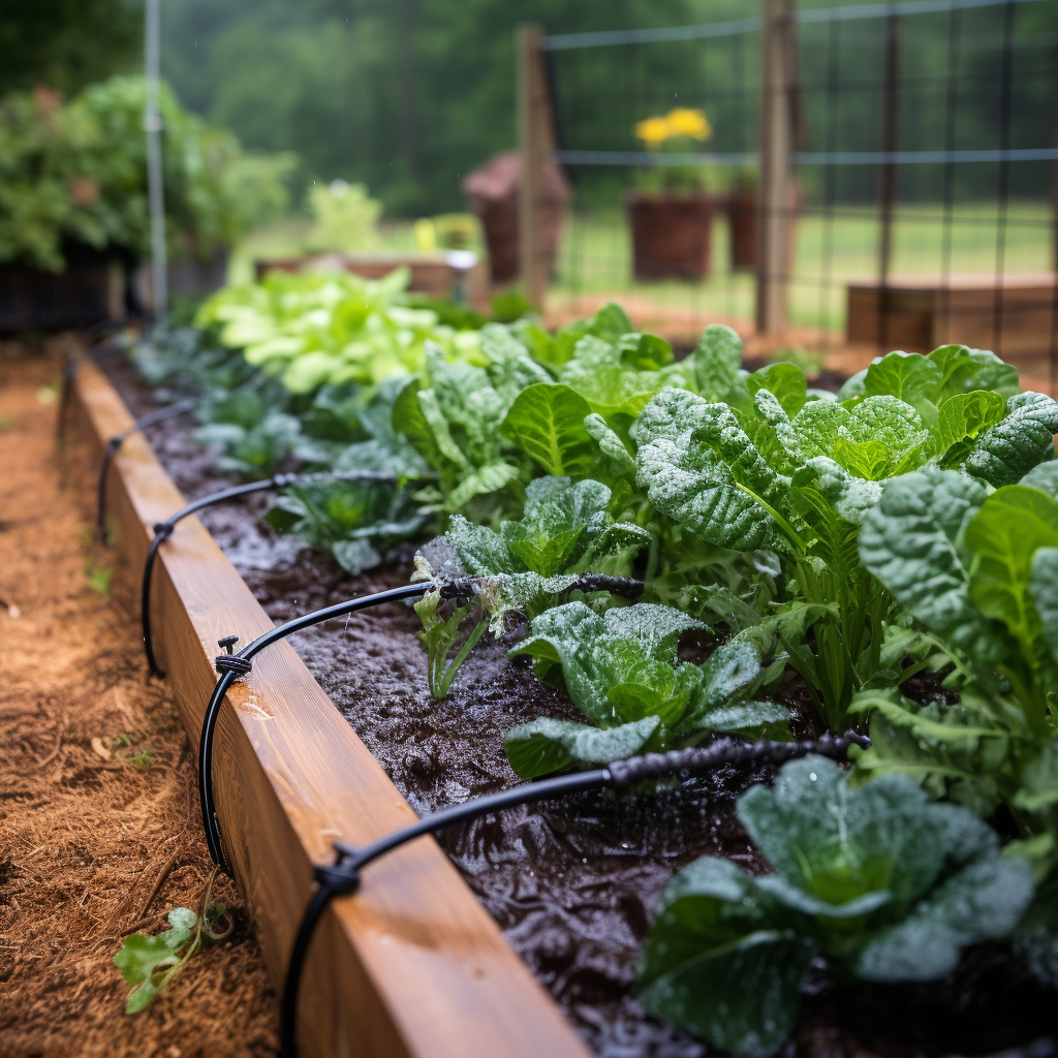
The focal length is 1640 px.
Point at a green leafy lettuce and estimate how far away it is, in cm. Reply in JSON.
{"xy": [638, 685], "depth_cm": 121.9}
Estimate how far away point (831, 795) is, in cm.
116.1
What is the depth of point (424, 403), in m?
1.416
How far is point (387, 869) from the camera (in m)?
1.167
